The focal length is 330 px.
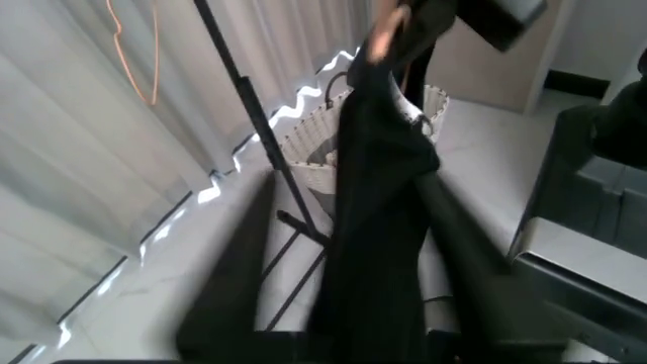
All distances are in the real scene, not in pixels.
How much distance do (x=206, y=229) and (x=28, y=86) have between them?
76.4 cm

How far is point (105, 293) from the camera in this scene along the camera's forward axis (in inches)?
51.78

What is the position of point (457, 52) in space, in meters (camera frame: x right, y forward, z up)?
(0.601, 1.432, 0.585)

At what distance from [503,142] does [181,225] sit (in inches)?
56.74

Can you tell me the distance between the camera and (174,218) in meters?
1.48

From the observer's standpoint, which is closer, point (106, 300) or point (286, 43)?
point (106, 300)

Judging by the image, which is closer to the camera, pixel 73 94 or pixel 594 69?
pixel 73 94

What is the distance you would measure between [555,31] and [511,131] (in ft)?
1.31

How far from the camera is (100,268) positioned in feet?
4.38

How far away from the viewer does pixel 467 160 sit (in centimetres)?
136.6

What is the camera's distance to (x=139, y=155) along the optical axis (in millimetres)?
1312

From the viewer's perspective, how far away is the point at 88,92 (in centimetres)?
107.0

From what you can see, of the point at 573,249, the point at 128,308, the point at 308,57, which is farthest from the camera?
the point at 308,57

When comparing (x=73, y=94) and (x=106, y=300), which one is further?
(x=106, y=300)

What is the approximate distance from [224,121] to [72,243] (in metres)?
0.77

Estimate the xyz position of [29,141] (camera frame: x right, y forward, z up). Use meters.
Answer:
(-0.902, 1.007, 0.137)

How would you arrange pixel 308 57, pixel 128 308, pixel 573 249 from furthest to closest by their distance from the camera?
pixel 308 57
pixel 128 308
pixel 573 249

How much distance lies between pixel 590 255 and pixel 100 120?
53.84 inches

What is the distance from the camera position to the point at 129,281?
1329 millimetres

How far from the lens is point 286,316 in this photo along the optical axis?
3.701 feet

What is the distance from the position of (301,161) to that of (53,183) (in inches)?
33.09

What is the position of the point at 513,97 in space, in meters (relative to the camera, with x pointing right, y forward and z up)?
(0.846, 1.431, 0.385)

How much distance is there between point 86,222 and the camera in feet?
3.94
